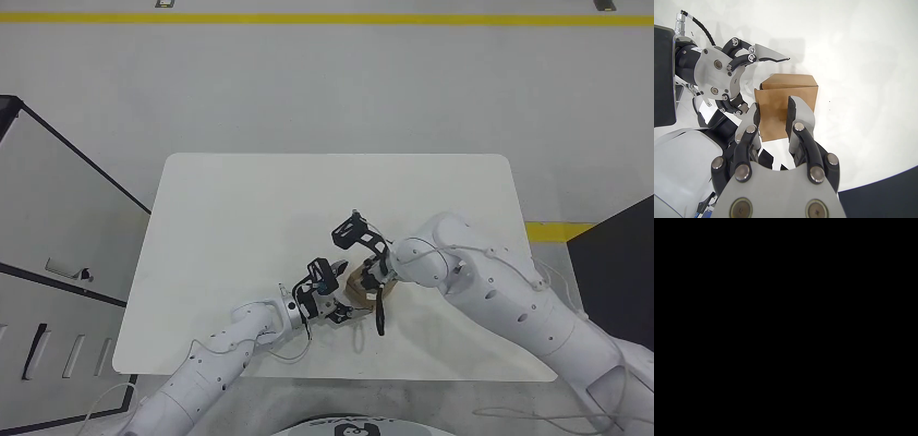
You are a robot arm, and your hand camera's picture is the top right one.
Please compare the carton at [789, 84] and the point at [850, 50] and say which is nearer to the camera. The carton at [789, 84].
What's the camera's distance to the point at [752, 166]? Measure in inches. Approximately 2.4 in.
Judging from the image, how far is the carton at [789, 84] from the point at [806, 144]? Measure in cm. Approximately 8.4 cm.
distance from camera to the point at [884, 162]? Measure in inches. Approximately 10.2 in.
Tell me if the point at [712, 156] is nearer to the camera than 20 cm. No.
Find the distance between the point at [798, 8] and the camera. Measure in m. Approximately 0.157 m.
